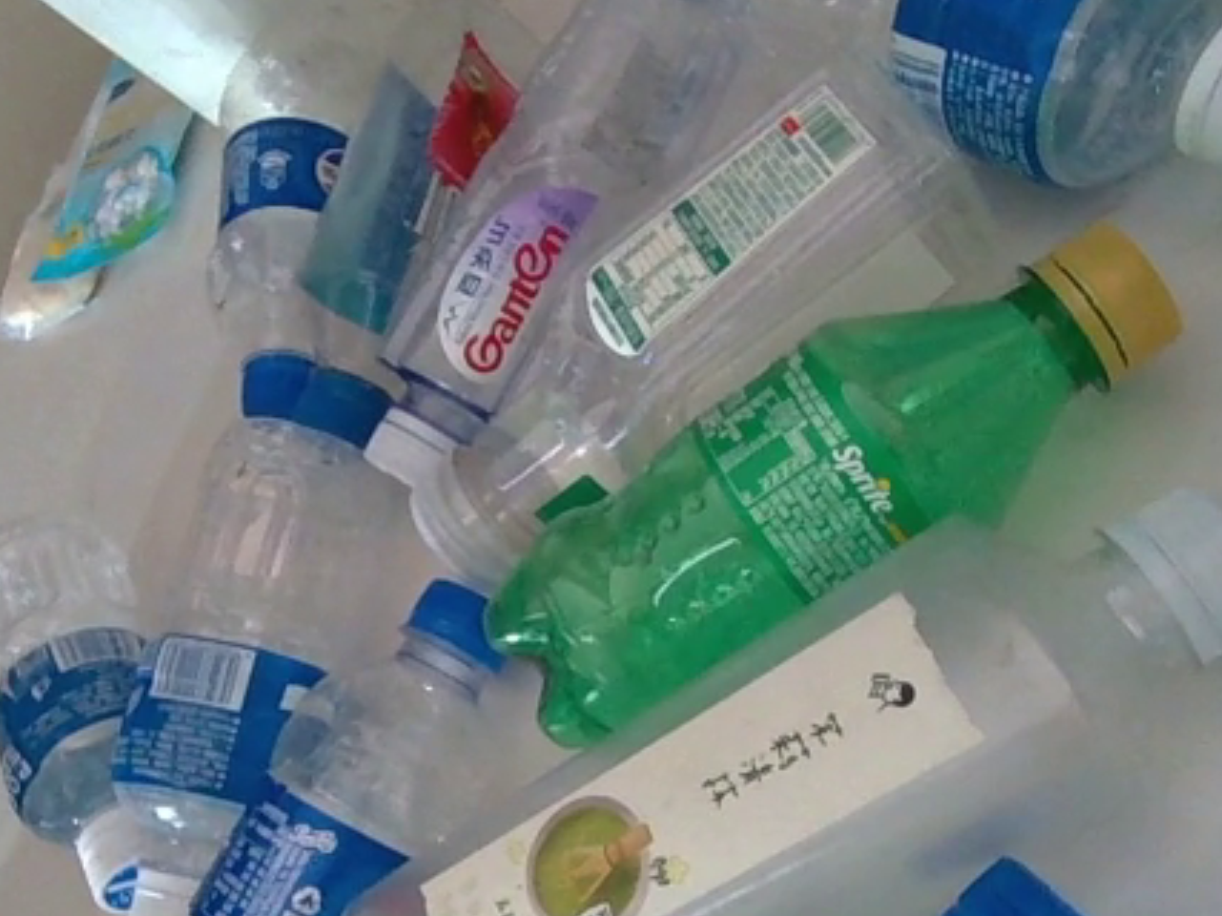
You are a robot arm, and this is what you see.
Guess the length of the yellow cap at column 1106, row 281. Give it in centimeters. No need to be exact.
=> 3 cm
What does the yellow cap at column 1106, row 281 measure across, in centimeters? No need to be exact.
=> 2 cm
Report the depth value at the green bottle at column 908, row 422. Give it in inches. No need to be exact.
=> 9 in
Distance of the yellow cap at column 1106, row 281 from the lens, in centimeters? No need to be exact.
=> 22 cm
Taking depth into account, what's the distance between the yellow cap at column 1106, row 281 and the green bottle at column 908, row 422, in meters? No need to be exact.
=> 0.05 m
